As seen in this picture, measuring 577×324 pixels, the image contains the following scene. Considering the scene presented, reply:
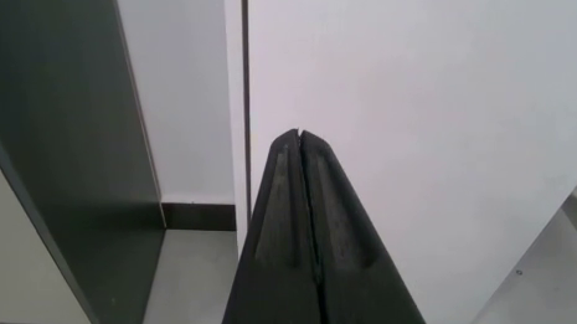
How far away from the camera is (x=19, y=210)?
1.091ft

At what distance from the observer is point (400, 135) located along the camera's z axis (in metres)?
0.268

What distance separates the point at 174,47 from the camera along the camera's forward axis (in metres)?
0.533

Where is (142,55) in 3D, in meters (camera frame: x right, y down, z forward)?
(-0.196, -0.142, 0.541)

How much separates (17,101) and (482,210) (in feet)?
1.214

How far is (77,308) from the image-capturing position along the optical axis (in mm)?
452

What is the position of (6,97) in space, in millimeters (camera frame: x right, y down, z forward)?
(-212, -49, 300)

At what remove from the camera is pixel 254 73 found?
23.1 centimetres

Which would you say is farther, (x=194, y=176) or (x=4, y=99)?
(x=194, y=176)

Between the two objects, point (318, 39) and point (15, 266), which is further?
point (15, 266)

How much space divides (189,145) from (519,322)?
516 millimetres

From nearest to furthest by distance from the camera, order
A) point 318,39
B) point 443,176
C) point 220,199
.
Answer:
point 318,39
point 443,176
point 220,199

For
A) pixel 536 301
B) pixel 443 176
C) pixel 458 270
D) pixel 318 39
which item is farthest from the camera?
pixel 536 301

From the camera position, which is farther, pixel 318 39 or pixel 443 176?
pixel 443 176

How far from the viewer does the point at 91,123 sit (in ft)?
1.441

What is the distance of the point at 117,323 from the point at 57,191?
9.87 inches

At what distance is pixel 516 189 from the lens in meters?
0.308

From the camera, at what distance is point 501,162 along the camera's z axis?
0.943ft

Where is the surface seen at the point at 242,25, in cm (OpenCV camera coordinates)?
(-2.4, -7.0, 21.1)

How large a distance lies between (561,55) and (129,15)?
45.7 cm

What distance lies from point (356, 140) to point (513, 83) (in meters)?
0.094

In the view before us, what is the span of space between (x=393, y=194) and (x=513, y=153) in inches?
3.22

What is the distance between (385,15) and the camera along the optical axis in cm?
21.1
